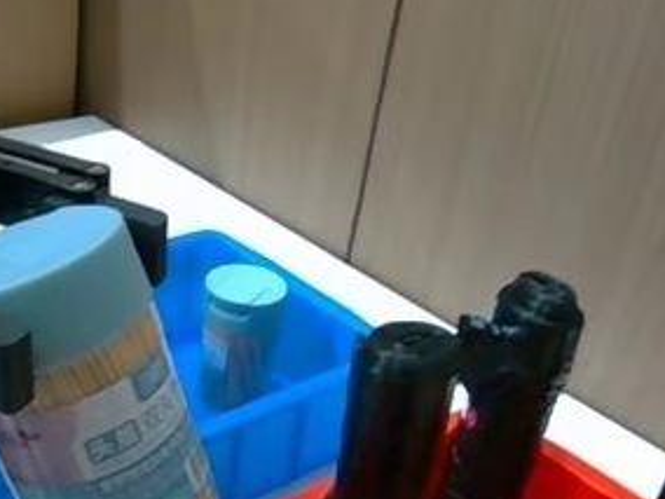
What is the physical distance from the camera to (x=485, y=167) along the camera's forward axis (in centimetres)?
66.1

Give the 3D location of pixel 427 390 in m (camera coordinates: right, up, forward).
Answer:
(0.035, -0.053, 0.351)

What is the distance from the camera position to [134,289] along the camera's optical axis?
200 mm

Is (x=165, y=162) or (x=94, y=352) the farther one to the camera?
(x=165, y=162)

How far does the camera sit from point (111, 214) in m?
0.207

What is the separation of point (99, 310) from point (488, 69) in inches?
19.49

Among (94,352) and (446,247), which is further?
(446,247)

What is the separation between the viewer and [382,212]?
28.87 inches

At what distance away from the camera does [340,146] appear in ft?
2.455

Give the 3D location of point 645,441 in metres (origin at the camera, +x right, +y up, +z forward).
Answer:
(0.202, -0.126, 0.625)

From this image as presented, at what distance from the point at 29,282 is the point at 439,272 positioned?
548 mm

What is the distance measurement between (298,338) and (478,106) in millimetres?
212

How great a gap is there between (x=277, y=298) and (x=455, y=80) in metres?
0.227

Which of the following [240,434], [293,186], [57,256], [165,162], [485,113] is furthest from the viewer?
[165,162]

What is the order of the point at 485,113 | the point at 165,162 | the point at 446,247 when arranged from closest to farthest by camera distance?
the point at 485,113 < the point at 446,247 < the point at 165,162

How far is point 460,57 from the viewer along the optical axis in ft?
2.153

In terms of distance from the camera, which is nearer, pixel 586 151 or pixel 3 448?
pixel 3 448

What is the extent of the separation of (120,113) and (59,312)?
2.589ft

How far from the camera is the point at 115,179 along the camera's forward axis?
2.775 ft

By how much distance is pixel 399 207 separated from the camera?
72.1 centimetres

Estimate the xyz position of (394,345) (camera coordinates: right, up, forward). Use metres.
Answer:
(0.023, -0.037, 0.356)

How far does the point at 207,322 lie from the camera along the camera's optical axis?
540mm

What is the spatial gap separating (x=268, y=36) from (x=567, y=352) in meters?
0.443
